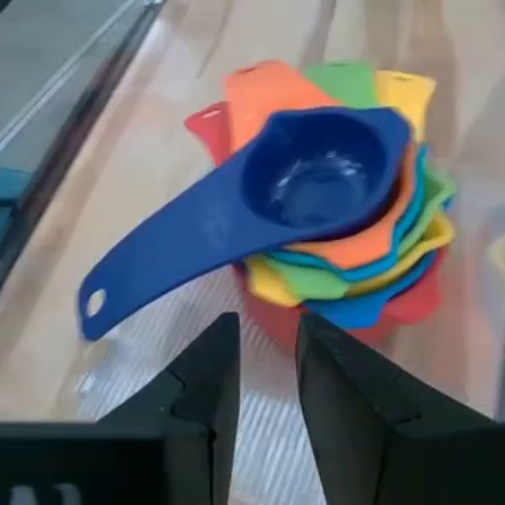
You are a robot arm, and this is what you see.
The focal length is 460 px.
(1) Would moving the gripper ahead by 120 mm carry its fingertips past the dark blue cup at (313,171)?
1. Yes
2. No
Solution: 1. Yes
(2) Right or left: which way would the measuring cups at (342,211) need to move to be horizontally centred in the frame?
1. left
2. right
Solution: 1. left
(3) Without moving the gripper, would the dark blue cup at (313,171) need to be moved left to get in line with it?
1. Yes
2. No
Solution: 1. Yes
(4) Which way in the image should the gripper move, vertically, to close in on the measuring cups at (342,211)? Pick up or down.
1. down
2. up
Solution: 2. up
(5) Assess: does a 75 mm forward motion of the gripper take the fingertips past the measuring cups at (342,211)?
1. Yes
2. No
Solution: 1. Yes
